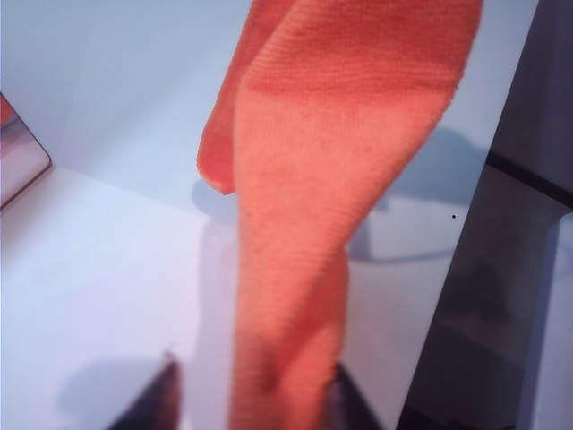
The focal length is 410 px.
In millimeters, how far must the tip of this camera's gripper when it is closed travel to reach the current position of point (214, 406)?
202

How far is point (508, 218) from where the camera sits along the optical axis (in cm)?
140.5

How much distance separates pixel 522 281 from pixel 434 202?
1.099 metres

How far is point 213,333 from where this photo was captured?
0.294m

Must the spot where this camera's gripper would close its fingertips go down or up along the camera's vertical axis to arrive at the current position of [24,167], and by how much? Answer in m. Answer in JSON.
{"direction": "up", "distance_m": 0.075}

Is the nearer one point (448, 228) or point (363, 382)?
point (363, 382)

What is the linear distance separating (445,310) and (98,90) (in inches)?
42.91

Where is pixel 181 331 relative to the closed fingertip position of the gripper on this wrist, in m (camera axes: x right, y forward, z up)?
(-0.071, 0.195, -0.044)

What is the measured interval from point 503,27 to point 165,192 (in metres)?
0.522

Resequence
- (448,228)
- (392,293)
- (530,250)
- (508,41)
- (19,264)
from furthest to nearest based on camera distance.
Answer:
(530,250) → (508,41) → (448,228) → (392,293) → (19,264)

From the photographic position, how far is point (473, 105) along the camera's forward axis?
476 mm

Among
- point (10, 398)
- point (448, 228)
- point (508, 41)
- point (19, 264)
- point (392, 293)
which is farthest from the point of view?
point (508, 41)

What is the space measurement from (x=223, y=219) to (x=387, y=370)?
174 mm

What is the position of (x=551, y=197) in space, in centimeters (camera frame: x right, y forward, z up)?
(94.6, 149.9, 6.8)

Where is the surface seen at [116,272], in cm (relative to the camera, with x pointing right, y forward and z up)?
(-13.0, 30.0, -4.2)

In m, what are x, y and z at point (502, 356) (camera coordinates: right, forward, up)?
(0.586, 1.148, -0.396)

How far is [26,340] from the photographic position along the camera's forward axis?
0.266m

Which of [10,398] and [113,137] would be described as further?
[113,137]

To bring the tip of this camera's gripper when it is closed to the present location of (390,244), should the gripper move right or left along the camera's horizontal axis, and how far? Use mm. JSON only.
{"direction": "right", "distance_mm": 95}

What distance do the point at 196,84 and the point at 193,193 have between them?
12.6 centimetres

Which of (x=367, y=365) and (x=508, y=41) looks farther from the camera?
(x=508, y=41)

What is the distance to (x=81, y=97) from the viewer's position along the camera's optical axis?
14.45 inches

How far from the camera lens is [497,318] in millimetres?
1208

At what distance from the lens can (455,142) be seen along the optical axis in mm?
439

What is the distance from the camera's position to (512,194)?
4.793ft

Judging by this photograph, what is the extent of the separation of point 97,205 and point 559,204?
161.8 cm

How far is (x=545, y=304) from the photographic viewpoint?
37.9cm
